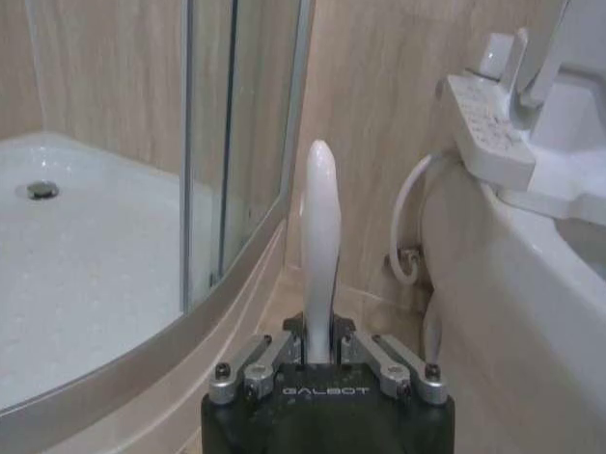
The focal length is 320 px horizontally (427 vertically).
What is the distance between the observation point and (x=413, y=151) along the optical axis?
789 mm

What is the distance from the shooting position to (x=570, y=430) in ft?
1.030

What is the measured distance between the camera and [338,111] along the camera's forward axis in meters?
0.804

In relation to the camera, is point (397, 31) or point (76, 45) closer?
point (397, 31)

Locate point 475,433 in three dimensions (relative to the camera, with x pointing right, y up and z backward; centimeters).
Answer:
(29.4, -26.4, -52.3)

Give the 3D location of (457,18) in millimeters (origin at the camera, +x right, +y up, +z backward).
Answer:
(350, 353, -699)

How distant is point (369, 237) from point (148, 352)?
62.3 cm

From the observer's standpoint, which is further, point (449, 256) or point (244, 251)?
point (244, 251)

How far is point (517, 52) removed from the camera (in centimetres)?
50.1

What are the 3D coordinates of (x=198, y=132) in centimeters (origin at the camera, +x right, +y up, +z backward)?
(-14.9, 10.1, -44.8)

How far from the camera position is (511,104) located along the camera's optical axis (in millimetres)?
487

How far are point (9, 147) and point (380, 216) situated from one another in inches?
43.77

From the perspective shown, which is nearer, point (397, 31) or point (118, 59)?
point (397, 31)

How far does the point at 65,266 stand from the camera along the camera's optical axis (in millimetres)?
684

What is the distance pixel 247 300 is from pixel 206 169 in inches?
11.04

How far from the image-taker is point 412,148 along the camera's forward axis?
78.7 cm

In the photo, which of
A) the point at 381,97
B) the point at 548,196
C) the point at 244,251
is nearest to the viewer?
the point at 548,196

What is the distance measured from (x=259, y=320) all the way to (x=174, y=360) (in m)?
0.318

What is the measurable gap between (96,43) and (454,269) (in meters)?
1.057

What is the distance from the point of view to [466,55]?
2.354ft

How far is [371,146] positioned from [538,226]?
44.9 cm

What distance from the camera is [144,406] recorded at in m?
0.479

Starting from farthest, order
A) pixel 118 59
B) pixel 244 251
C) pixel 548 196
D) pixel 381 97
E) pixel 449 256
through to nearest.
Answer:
pixel 118 59 > pixel 381 97 > pixel 244 251 > pixel 449 256 > pixel 548 196
